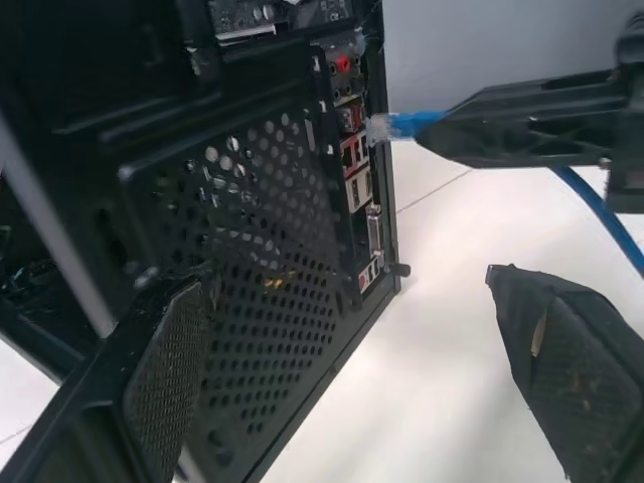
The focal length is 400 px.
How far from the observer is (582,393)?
0.214ft

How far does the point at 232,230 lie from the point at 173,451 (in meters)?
0.094

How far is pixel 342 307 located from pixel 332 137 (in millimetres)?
101

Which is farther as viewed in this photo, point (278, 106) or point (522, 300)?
point (278, 106)

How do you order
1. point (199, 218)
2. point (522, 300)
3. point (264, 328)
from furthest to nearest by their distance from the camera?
point (264, 328)
point (199, 218)
point (522, 300)

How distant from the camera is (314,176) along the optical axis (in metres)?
0.191

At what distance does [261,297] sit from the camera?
17.3cm

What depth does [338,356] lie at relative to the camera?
0.809 feet

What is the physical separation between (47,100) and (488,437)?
0.735ft

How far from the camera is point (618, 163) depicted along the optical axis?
12.1cm

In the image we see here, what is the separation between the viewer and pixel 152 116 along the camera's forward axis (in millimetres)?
121

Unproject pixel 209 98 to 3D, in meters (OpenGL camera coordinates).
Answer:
(-0.038, 0.050, -0.136)

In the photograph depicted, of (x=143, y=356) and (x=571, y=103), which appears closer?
(x=143, y=356)

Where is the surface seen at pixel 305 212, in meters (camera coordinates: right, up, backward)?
(-0.008, 0.014, -0.190)

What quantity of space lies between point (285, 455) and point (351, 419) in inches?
1.59

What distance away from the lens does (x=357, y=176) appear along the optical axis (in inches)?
9.01

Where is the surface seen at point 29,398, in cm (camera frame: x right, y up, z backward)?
(-20.3, -10.9, -27.3)

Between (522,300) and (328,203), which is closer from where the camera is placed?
(522,300)

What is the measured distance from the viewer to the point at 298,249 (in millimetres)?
190

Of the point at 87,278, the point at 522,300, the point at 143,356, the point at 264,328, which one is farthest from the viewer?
the point at 264,328

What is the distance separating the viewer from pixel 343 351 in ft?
0.820

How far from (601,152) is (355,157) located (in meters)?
0.124
